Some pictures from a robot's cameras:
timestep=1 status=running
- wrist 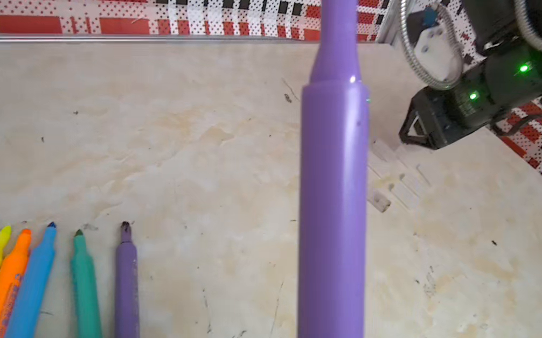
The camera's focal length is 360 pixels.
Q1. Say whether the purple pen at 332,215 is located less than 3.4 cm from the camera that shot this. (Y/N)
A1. N.

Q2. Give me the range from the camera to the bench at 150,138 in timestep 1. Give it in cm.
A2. About 41.8 cm from the camera.

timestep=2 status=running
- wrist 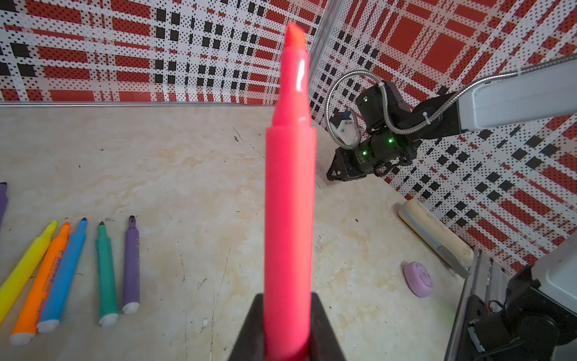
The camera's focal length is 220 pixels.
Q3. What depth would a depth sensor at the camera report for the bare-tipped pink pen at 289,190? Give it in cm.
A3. Looks like 5.7 cm.

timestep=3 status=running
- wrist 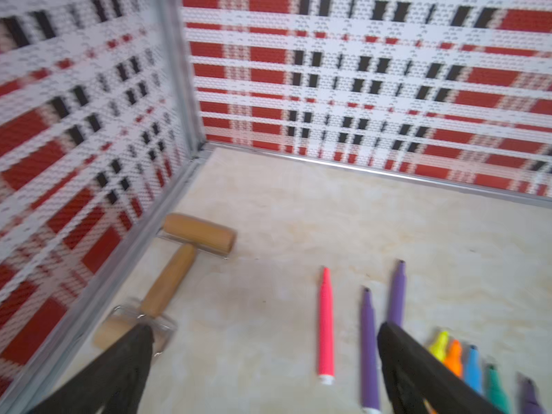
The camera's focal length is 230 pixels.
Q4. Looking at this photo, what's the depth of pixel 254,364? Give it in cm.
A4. Roughly 24.7 cm from the viewpoint.

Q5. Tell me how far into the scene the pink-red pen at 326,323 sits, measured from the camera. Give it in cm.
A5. 27.6 cm from the camera.

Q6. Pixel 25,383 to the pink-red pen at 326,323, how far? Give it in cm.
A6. Approximately 34.7 cm.

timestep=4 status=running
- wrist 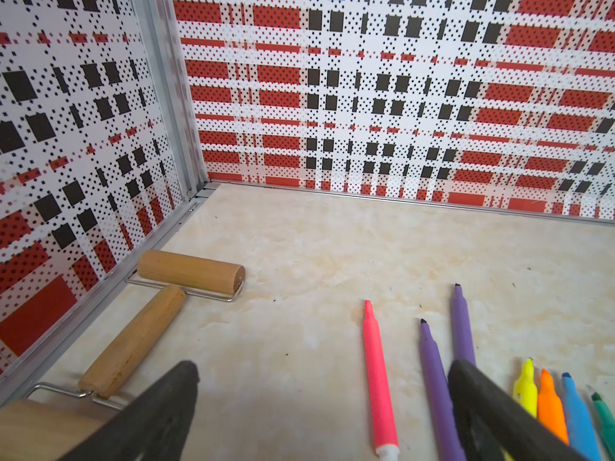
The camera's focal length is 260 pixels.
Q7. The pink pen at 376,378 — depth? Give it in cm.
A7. I'd say 20.4 cm.

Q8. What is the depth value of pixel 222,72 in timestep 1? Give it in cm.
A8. Looks like 54.9 cm.

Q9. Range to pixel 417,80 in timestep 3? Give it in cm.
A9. Roughly 39.8 cm.

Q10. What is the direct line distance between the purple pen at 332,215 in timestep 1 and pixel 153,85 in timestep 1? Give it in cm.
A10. Estimated: 45.9 cm.

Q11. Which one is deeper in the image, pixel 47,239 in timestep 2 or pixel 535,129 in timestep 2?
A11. Pixel 535,129 in timestep 2 sits farther back.

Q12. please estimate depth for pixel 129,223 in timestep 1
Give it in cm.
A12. The camera is 33.8 cm from pixel 129,223 in timestep 1.

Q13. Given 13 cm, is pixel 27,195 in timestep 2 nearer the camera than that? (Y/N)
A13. N.

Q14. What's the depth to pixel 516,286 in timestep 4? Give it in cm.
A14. It's roughly 29.4 cm from the lens.

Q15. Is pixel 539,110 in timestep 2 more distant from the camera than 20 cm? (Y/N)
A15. Y.

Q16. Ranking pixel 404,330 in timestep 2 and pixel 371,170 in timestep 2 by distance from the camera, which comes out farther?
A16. It would be pixel 371,170 in timestep 2.

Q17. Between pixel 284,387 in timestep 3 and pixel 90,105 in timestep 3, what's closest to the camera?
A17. It looks like pixel 284,387 in timestep 3 is nearer.

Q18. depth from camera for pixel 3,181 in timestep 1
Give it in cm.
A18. 34.2 cm or so.

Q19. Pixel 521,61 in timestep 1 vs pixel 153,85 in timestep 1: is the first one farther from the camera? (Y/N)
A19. N.

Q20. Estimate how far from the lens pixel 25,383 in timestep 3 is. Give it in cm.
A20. 24.8 cm.

